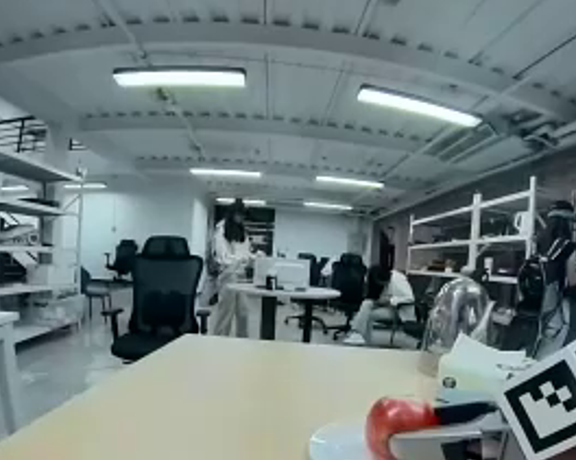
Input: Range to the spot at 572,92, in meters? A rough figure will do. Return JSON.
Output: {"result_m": 2.6}
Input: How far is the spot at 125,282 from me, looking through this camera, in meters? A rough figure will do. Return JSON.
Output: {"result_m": 5.6}
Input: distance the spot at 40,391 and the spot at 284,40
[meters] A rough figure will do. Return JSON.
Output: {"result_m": 3.2}
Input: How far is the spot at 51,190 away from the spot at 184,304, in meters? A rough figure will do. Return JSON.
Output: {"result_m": 2.9}
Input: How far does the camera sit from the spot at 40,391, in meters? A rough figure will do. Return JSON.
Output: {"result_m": 1.9}
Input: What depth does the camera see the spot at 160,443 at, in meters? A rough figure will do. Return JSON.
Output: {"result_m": 0.3}
